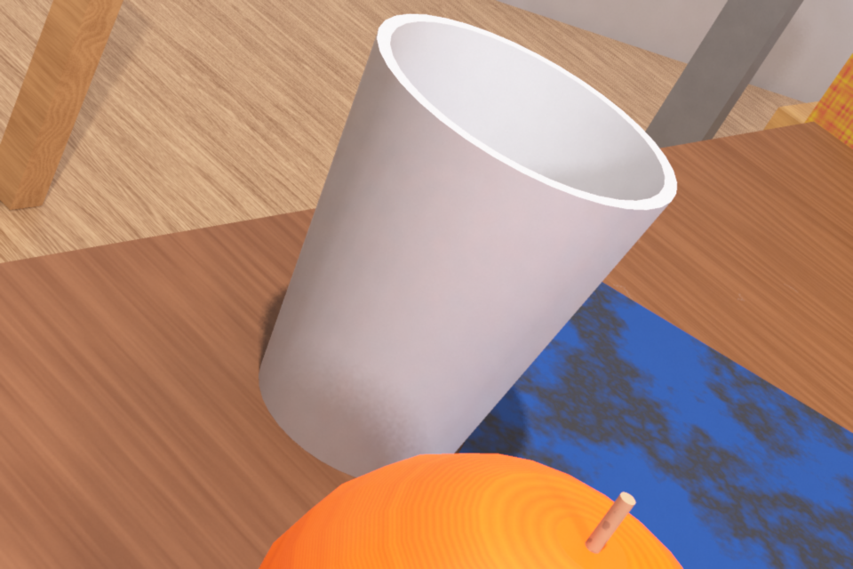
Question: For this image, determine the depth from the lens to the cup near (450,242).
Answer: ~0.276 m

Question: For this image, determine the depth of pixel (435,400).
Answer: ~0.302 m

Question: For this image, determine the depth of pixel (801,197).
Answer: ~0.651 m

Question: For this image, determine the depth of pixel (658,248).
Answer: ~0.516 m

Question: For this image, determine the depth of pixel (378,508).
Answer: ~0.202 m

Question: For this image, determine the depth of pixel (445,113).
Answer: ~0.330 m

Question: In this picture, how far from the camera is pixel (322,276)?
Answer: ~0.300 m

